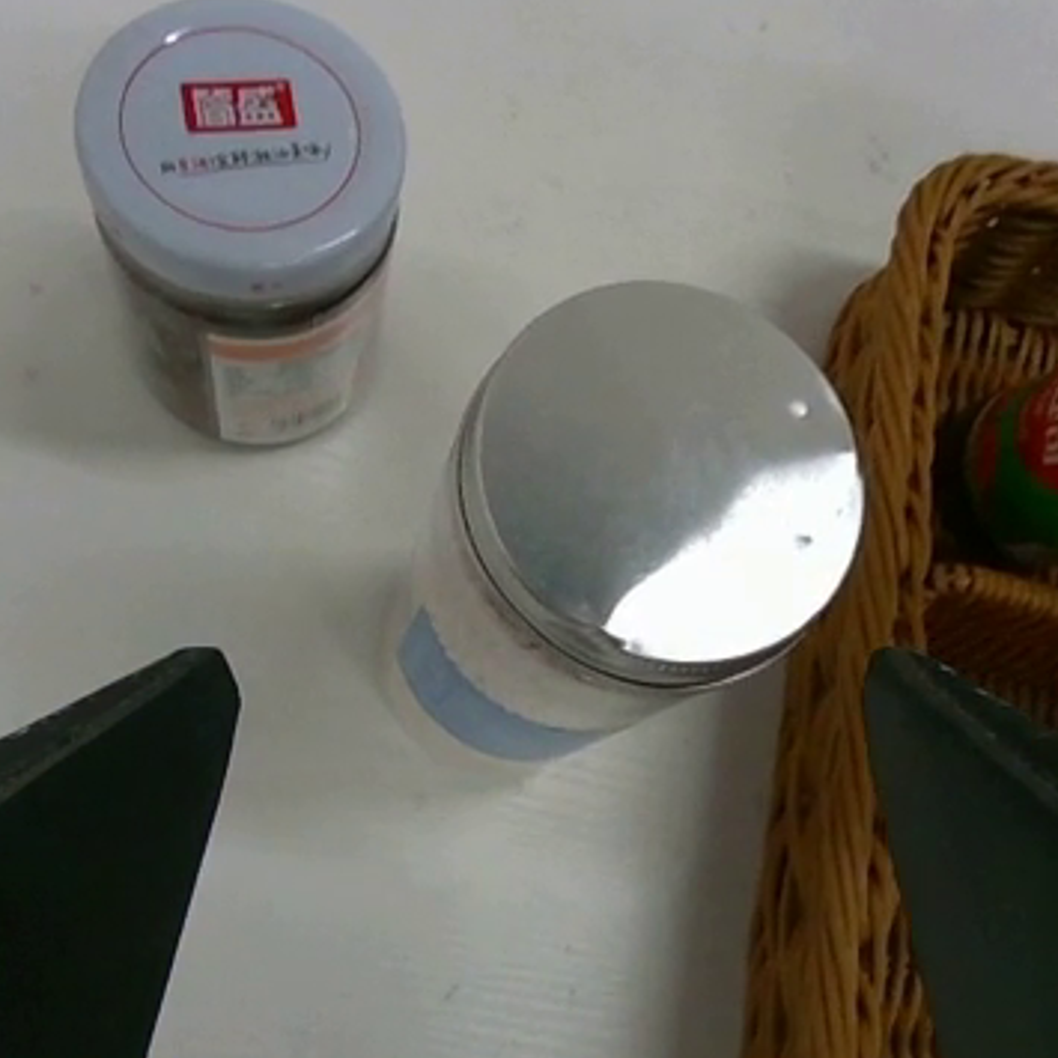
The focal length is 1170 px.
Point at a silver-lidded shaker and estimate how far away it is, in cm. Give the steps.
Pixel: (648, 514)
Edge pixels: (443, 478), (828, 606)
Size in the image = sqrt((828 - 443)^2 + (606 - 478)^2) = 406 px
Actual size ≈ 5.7 cm
Depth = focal length * actual size / size in the image = 1170 * 5.7 / 406 = 16.4 cm
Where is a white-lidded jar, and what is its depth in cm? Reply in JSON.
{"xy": [239, 219], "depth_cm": 21.4}
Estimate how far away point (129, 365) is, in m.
0.296
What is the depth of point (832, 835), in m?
0.252
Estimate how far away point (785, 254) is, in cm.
35.6
